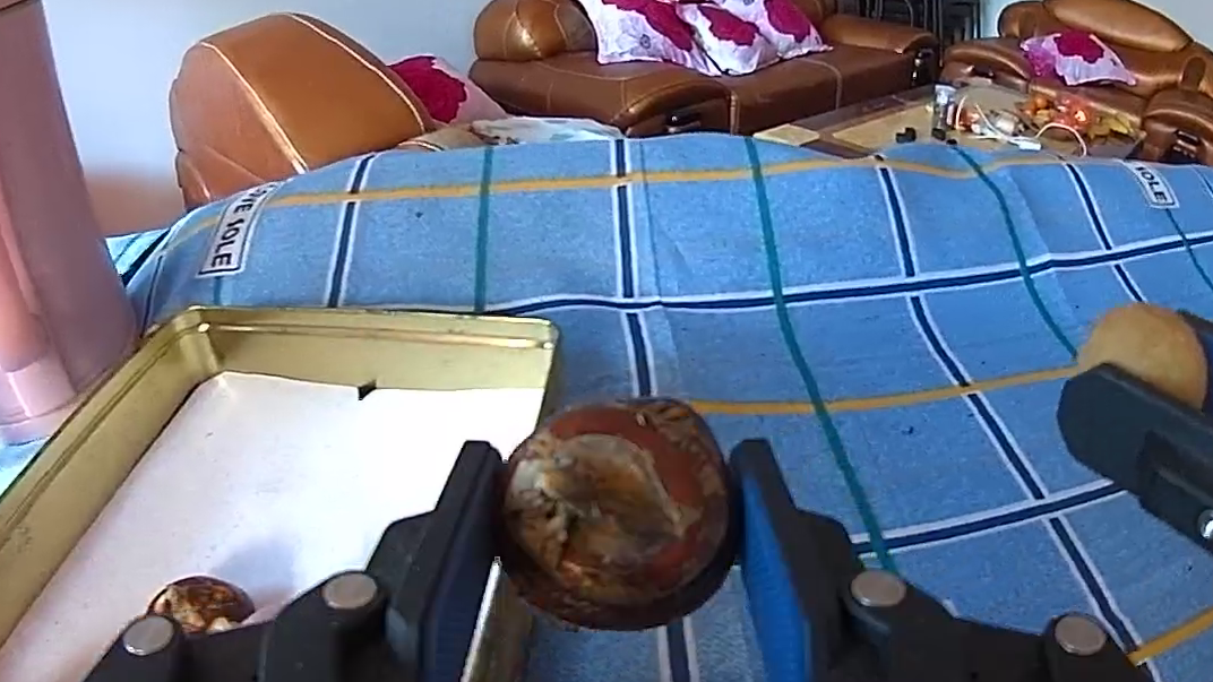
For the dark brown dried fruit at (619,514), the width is 3.7 cm.
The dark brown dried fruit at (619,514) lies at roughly 10.0 cm from the camera.
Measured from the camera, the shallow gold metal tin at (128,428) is 24.8 cm away.
